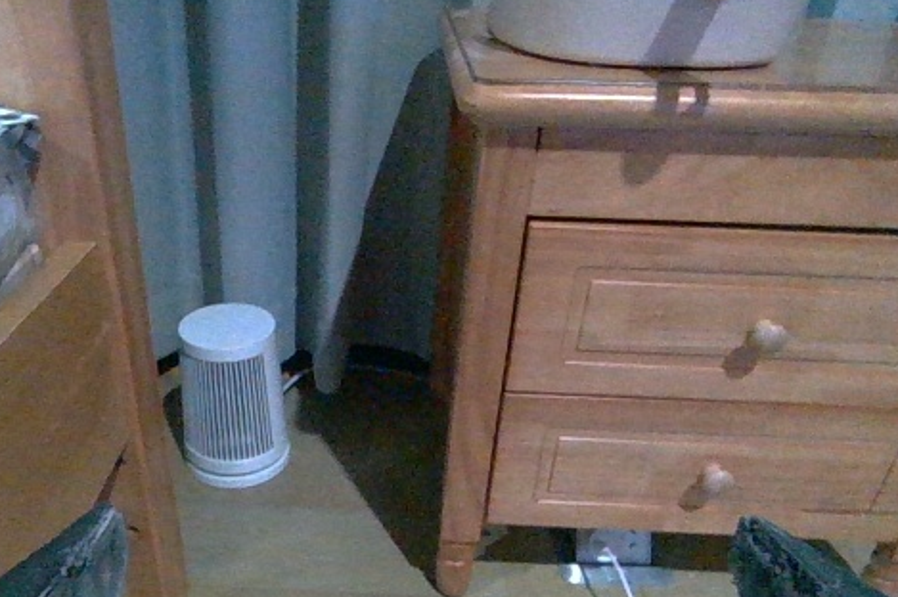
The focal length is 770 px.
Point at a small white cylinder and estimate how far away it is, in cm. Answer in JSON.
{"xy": [238, 448], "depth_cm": 91.1}
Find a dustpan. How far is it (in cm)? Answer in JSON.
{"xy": [724, 8], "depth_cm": 51.8}
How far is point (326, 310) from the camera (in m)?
0.968
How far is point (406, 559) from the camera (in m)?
0.853
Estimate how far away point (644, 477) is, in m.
0.676
